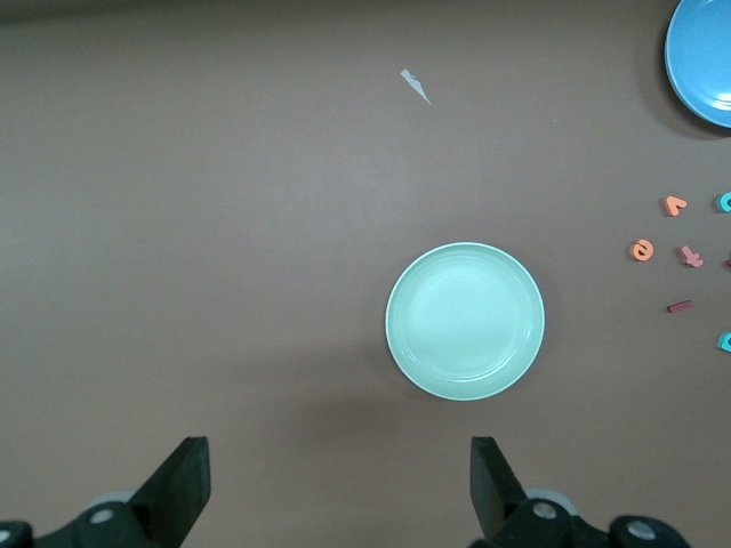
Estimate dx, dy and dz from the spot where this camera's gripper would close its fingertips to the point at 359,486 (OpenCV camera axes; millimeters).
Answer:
(-3, 213, 418)

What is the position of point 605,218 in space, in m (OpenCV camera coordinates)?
(0.303, -0.077, 0.562)

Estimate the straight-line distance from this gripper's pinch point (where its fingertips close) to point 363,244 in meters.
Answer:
0.41

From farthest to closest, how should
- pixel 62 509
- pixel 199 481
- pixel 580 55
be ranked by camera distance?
pixel 62 509 → pixel 580 55 → pixel 199 481

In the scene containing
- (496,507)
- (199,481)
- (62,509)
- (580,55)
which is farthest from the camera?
(62,509)

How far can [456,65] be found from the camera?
1.806 ft

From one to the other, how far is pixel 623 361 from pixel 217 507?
0.57 metres

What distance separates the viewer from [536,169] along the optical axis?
559 millimetres

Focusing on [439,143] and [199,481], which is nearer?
[199,481]

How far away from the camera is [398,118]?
0.56 metres

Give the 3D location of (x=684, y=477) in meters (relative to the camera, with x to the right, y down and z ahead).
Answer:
(0.418, 0.263, 0.581)

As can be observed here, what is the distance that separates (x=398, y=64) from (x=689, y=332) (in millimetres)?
509

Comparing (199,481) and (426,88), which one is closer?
(199,481)

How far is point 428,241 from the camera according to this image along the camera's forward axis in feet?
1.85

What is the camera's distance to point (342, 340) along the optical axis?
0.57 meters

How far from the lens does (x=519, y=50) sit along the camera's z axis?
549 mm

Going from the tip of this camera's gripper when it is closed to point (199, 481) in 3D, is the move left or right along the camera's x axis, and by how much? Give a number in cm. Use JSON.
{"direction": "left", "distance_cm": 4.4}

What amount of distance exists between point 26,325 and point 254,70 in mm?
443

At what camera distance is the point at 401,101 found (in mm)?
553

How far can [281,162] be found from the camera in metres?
0.56

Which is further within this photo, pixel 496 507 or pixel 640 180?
pixel 640 180

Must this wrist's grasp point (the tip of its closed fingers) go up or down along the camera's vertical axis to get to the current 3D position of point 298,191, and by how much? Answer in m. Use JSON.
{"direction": "up", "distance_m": 0.173}

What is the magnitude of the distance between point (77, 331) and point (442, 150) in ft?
1.73

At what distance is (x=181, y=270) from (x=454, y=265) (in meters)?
0.35

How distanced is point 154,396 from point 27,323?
0.19m

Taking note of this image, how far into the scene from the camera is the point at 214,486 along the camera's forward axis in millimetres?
583

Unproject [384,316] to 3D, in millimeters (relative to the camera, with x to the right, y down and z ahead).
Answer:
(20, 49, 570)
